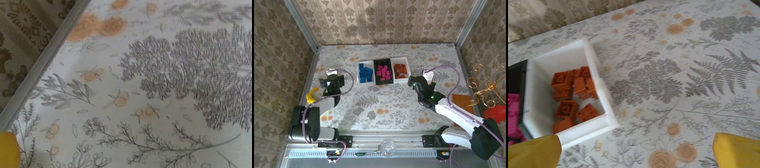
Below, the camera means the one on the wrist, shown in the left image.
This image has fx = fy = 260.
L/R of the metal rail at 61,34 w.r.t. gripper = left
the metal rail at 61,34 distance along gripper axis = 268 millimetres
